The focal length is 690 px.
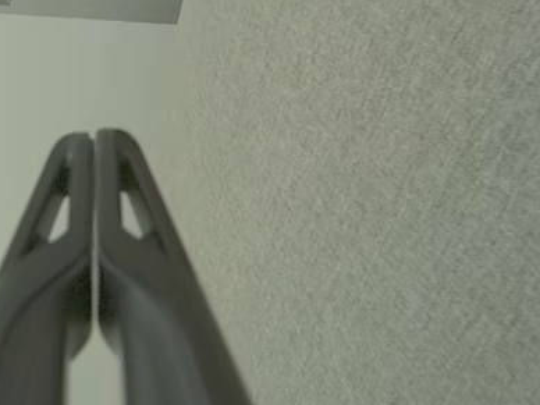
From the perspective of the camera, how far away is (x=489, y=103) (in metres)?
0.199

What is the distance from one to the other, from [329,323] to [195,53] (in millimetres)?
197

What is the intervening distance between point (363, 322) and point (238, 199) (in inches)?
3.96

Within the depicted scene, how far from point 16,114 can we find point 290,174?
0.611 m

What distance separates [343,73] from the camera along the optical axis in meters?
0.255

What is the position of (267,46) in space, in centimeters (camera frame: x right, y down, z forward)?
(0.0, -6.8, 30.7)

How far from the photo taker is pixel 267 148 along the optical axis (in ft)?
1.004

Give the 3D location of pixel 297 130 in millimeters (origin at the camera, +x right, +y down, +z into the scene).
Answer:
(10, -29, 284)

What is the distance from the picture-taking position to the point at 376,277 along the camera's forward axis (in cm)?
24.2

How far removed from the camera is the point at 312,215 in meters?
0.275

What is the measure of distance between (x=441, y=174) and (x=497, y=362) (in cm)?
5.0

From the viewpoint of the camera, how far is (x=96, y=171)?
92 millimetres

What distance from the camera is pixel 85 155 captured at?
9.5 cm

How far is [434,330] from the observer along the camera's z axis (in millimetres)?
222

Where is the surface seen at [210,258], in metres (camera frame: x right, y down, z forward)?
(-0.030, 0.028, 0.357)

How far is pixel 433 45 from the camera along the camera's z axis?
0.709 ft
